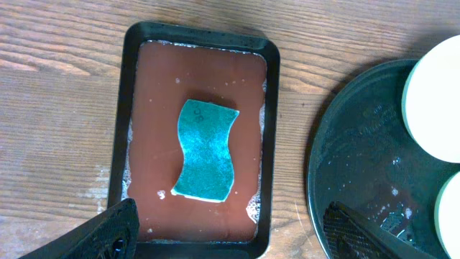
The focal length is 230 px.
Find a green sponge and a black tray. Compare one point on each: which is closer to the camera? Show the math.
Green sponge: at (207, 150), depth ~ 28.9 cm
Black tray: at (359, 144), depth ~ 33.9 cm
Comparison: 28.9 < 33.9
Closer: green sponge
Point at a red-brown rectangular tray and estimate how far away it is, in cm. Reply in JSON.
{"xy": [150, 108], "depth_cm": 29.7}
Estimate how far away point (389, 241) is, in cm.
6.2
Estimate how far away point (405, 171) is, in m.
0.35
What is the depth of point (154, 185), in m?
0.29
